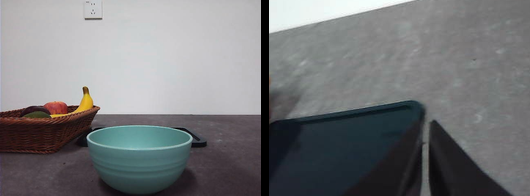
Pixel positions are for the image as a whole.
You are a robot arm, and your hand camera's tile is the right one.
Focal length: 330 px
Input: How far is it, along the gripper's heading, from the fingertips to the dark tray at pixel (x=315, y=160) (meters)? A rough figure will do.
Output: Estimated 0.24 m.
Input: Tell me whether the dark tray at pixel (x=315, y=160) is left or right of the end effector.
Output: Confirmed: left.
